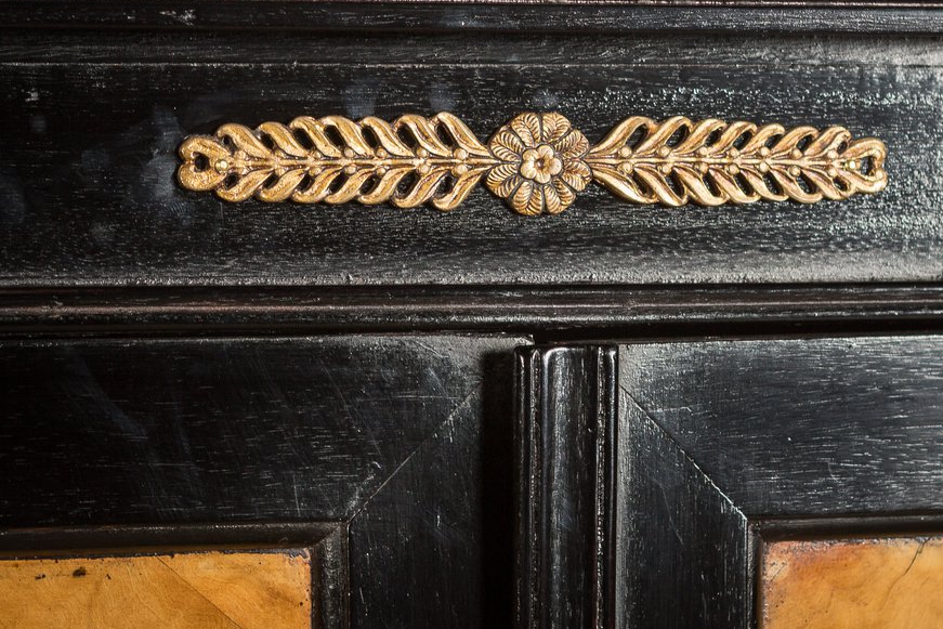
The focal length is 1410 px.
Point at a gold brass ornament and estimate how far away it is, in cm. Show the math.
Pixel: (529, 160)
Edge pixels: (183, 160), (881, 160)
Span in pixels = 881 − 183 = 698 px
Physical span ≈ 21.0 cm
Depth = focal length × physical span / span in pixels = 1410 × 21.0 / 698 = 42.4 cm
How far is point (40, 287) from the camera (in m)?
0.413
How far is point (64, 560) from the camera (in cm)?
41.5
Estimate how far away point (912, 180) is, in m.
0.439
